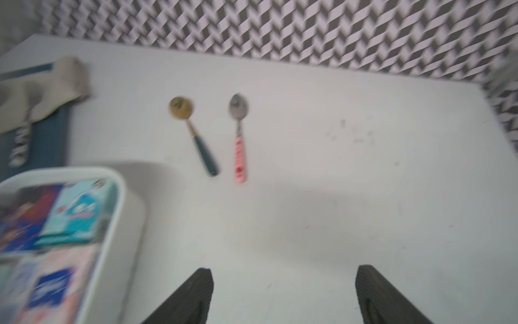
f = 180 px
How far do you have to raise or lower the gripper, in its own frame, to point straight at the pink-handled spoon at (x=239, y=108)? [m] Go 0.027 m up.
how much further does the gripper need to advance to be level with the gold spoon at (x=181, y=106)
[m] 0.296 m along the approach axis.
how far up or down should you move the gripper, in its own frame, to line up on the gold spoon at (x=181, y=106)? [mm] You'd move 29 mm up.
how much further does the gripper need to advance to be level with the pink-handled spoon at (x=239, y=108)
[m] 0.296 m along the approach axis.
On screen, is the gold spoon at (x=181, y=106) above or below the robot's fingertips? The gold spoon at (x=181, y=106) appears above the robot's fingertips in the photo.
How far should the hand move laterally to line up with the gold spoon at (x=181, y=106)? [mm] Probably 171 mm to the left.
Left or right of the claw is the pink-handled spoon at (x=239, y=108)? For the pink-handled spoon at (x=239, y=108), it's left.
